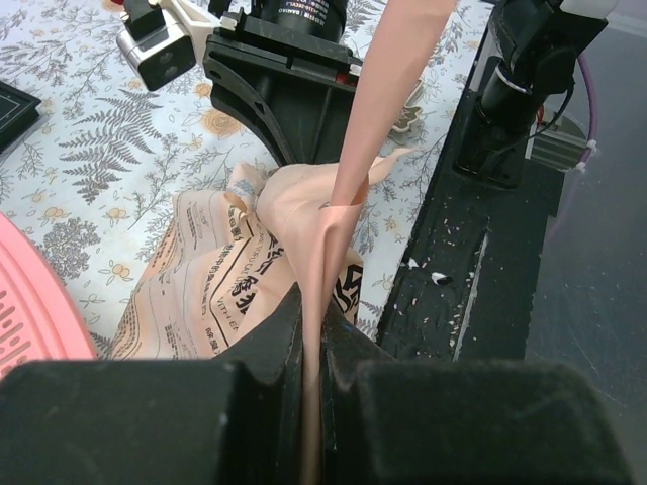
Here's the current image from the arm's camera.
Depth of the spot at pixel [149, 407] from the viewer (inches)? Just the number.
1.2
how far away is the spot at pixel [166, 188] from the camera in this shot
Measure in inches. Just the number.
15.6
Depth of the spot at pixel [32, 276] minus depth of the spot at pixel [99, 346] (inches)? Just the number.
-2.5
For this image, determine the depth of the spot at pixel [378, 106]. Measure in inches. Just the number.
3.4
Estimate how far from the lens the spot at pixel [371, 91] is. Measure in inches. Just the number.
3.4
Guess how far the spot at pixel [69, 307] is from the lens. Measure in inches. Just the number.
9.9
